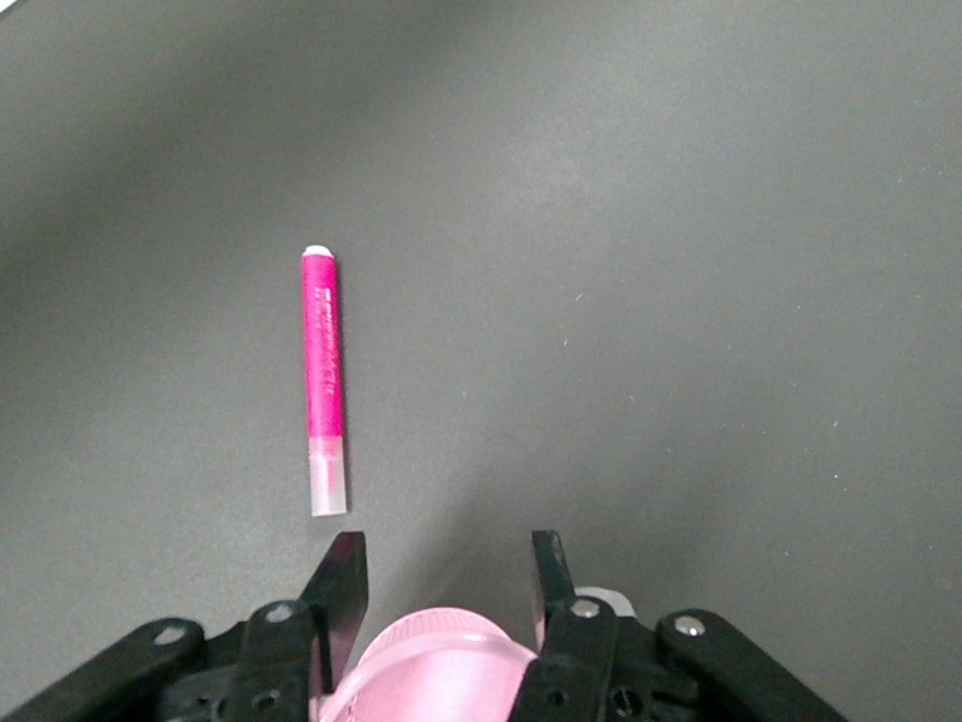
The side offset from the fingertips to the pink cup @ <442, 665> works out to 0.003 m left.
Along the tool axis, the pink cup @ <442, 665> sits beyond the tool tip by 0.015 m.
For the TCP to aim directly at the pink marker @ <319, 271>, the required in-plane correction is 0.073 m left and 0.099 m up.
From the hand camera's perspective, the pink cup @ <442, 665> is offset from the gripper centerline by 0.033 m down.
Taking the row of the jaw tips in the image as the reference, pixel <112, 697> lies below it.
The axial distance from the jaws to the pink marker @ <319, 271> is 0.135 m.
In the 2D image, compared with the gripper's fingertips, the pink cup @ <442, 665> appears lower.
